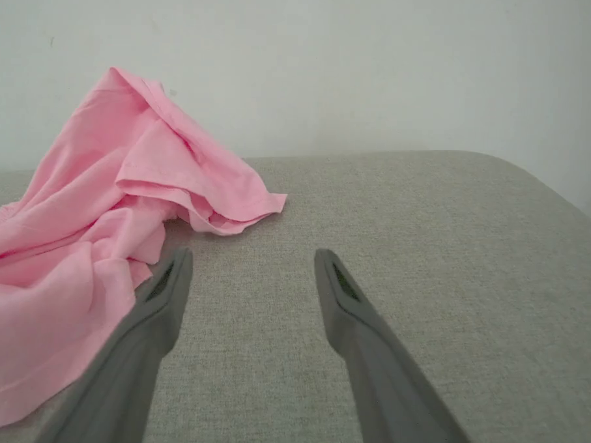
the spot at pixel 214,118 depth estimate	19 inches.
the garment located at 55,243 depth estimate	8 inches.
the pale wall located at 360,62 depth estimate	18 inches.
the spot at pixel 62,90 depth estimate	17 inches.
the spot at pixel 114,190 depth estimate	9 inches.
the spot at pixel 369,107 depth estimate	20 inches.
